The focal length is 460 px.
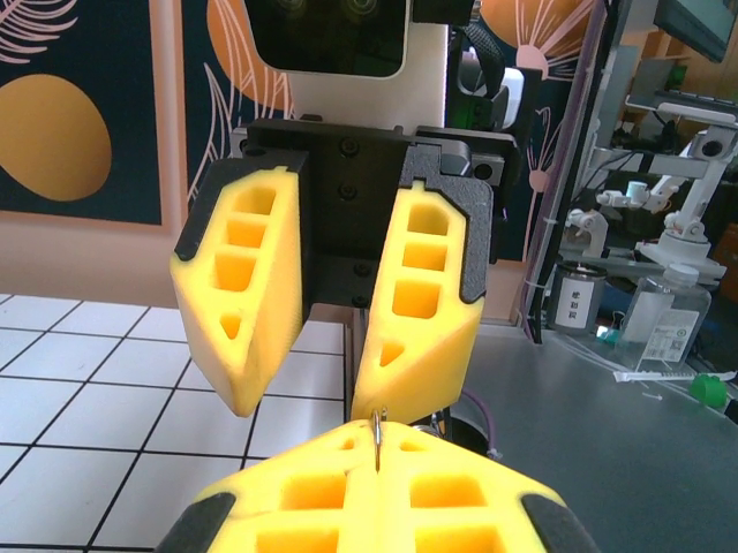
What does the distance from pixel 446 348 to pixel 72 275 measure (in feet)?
2.654

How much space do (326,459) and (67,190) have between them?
788mm

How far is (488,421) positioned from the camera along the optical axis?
0.524 metres

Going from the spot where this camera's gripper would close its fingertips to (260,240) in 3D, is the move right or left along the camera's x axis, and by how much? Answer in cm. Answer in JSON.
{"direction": "left", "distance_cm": 2.9}

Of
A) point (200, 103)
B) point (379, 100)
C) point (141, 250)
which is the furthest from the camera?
point (141, 250)

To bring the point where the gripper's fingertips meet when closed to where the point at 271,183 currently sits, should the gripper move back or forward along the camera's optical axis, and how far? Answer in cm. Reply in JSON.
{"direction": "forward", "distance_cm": 3.1}

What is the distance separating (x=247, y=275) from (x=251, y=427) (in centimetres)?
41.8

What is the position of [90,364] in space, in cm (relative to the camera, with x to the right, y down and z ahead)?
(-33.8, 10.5, 55.3)

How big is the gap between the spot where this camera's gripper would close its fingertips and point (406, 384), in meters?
0.014

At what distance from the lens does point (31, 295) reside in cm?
74.5

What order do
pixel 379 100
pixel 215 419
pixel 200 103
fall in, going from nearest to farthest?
pixel 379 100 < pixel 215 419 < pixel 200 103

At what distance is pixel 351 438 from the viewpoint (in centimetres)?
8.3

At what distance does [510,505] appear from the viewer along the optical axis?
6.2 centimetres

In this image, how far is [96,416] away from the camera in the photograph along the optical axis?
0.475 metres

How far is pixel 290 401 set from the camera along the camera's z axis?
0.536m

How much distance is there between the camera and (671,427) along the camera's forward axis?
0.572 metres

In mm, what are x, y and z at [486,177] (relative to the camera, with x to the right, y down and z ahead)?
(40, -34, 152)

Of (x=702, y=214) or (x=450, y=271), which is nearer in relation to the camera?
(x=450, y=271)

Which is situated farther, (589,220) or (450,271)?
(589,220)

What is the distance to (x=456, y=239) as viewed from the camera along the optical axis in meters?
0.115

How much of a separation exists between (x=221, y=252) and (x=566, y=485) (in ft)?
1.572

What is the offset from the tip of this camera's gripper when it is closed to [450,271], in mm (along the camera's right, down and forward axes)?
(19, -36, 16)

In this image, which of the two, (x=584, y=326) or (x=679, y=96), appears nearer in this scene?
(x=679, y=96)

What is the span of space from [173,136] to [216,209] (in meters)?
0.633

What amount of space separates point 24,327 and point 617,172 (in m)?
0.873

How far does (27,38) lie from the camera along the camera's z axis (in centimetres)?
61.5

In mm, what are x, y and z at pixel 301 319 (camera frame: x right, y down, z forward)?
(-22, 14, 156)
